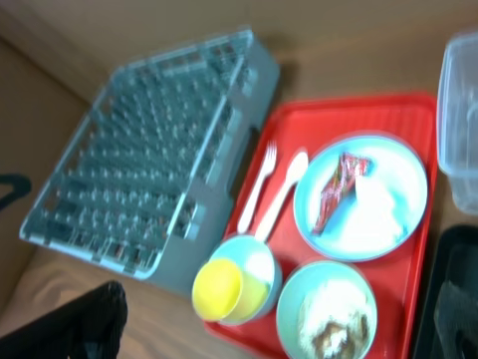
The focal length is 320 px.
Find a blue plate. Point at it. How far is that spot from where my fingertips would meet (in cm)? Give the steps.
Where the fingertips would meet: at (280, 297), depth: about 9.5 cm
Blue plate: at (375, 218), depth: about 43.1 cm
Forward = object depth - fingertip depth = 43.1 - 9.5 = 33.6 cm
Right of the fingertips: about 12.7 cm
Down from the fingertips: about 1.9 cm
Straight-line distance = sqrt(forward^2 + right^2 + down^2) = sqrt(33.6^2 + 12.7^2 + 1.9^2) = 36.0 cm
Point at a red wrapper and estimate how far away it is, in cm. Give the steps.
Position in the image: (354, 165)
Edge pixels: (316, 234), (357, 156)
Size in pixels = sqrt((357 - 316)^2 + (234 - 156)^2) = 88 px
Real size: about 12.9 cm
Depth = focal length * real size / size in pixels = 320 * 12.9 / 88 = 46.9 cm
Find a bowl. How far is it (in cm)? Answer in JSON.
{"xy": [318, 272], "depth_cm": 40.5}
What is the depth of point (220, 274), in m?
0.41
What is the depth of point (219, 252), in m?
0.48
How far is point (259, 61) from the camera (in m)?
0.62
